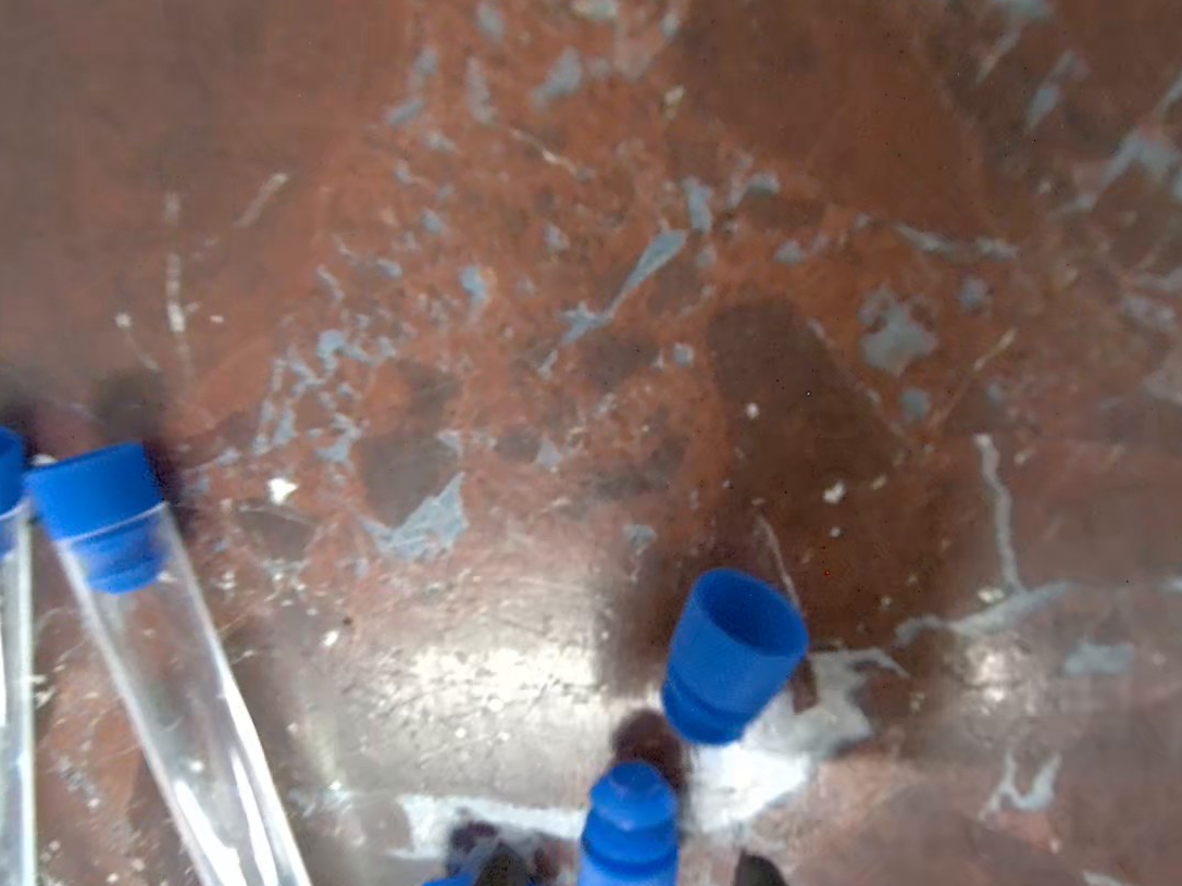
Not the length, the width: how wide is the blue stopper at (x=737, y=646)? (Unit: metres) 0.015 metres.
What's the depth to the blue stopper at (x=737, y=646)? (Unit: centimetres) 9.0 centimetres.
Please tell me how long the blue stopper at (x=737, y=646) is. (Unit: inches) 0.9 inches.
